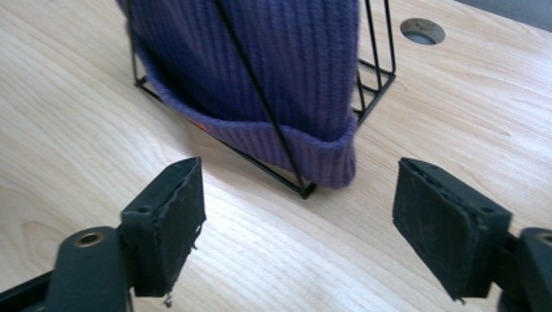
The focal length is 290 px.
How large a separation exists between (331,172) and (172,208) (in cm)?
12.6

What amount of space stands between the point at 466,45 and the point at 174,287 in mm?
360

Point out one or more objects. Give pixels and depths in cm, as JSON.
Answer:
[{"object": "table", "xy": [77, 118], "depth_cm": 24.5}, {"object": "purple hat", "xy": [274, 72], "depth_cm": 15.2}]

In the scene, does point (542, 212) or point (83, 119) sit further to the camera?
point (83, 119)

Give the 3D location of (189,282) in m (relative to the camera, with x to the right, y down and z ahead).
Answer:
(-0.055, 0.080, 0.177)

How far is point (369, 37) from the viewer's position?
1.010ft

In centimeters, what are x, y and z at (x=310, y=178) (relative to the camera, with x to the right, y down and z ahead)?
(2.4, 1.5, 19.5)

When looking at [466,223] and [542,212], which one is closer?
[466,223]

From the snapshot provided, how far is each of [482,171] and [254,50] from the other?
200 mm

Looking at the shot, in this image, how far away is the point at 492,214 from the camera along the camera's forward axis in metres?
0.063

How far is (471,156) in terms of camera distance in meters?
0.230

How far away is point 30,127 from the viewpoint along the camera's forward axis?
0.784ft

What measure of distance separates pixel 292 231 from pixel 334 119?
0.280 ft

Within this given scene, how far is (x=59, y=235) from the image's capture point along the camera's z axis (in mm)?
192

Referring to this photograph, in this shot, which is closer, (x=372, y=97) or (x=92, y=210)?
(x=92, y=210)

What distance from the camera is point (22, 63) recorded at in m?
0.280

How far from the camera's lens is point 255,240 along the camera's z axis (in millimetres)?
191

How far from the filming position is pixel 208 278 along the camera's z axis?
17.9cm
